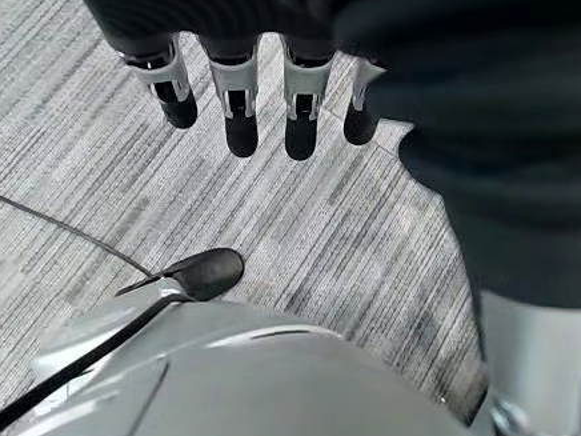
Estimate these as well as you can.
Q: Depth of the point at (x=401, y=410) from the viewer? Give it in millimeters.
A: About 125 mm from the camera.
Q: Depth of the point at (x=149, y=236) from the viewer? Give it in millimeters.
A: About 543 mm from the camera.
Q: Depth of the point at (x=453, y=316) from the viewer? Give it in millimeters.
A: About 592 mm from the camera.
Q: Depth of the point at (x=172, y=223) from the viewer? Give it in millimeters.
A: About 550 mm from the camera.
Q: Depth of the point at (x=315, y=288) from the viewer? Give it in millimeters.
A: About 567 mm from the camera.
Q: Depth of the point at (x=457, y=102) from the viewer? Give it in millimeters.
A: About 61 mm from the camera.
